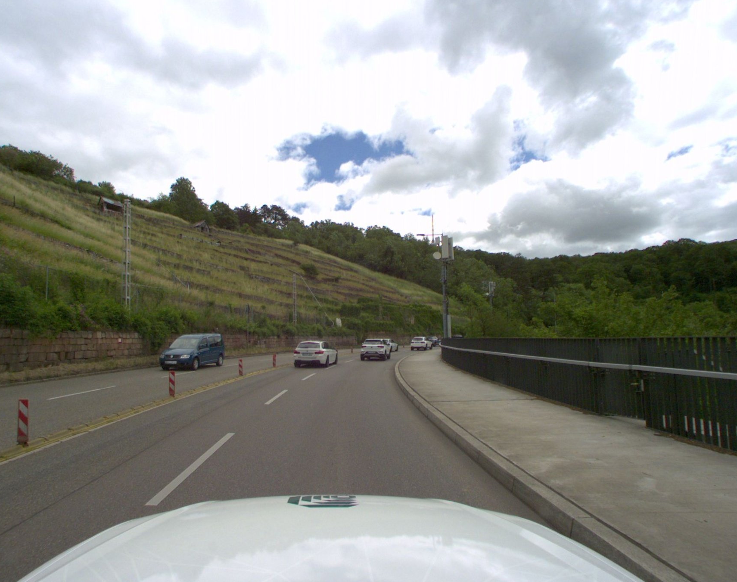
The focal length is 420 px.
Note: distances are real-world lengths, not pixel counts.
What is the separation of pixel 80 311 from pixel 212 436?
14033 millimetres

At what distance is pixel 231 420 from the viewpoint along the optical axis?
754 cm

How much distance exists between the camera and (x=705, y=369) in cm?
551

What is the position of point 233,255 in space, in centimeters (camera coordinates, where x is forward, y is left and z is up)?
(7438, 2485, 633)

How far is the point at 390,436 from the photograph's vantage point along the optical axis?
6560 mm

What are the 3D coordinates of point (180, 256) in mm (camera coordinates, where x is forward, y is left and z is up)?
(58375, 27469, 5041)

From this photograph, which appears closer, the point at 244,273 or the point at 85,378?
the point at 85,378

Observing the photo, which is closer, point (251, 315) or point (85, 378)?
point (85, 378)

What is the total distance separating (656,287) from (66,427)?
53.9 ft

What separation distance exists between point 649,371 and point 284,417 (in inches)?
235

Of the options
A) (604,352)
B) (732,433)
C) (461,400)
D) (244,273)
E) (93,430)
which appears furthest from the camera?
(244,273)

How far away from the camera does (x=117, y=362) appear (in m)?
18.1

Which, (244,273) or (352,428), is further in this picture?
(244,273)

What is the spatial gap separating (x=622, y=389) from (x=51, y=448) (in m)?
8.65

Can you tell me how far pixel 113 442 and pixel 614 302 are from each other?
43.9ft

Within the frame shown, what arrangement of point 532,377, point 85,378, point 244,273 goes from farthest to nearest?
point 244,273 > point 85,378 > point 532,377

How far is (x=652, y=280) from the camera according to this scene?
1431 cm

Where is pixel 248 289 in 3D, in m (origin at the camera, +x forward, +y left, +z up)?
(54.02, 16.15, 0.16)

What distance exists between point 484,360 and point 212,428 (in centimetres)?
964

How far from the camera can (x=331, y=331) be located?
5494cm

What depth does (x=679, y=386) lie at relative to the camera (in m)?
5.87

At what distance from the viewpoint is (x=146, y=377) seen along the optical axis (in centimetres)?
1538

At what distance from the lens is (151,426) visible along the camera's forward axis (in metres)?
6.91
